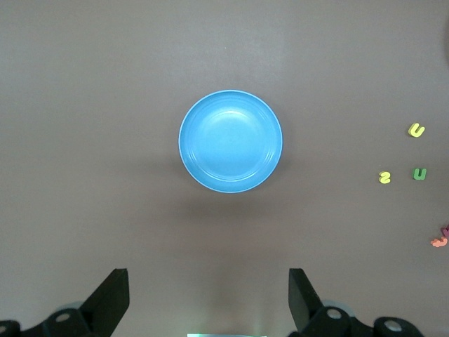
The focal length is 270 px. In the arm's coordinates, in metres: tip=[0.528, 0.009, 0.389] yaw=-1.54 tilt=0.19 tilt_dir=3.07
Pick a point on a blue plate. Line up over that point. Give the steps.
Blue plate: pixel (231, 141)
Spot straight below the gripper: (224, 149)
Gap right in the picture: about 0.012 m
Gap up in the picture: about 0.016 m
Picture right, in the arm's axes = (cos(yaw), sin(yaw)) = (cos(-1.54), sin(-1.54)) = (0.031, -1.000)
Picture up, in the arm's axes = (-sin(yaw), cos(yaw)) = (1.000, 0.031)
Move = gap right * picture right + gap up * picture up = 0.012 * (0.031, -1.000) + 0.016 * (1.000, 0.031) = (0.016, -0.012) m
New position = tip + move = (0.528, 0.009) + (0.016, -0.012) = (0.544, -0.003) m
Distance to move = sqrt(0.016^2 + (-0.012)^2) = 0.02000 m
Already lined up (within 0.02 m)? 0.02000 >= 0.02, so no
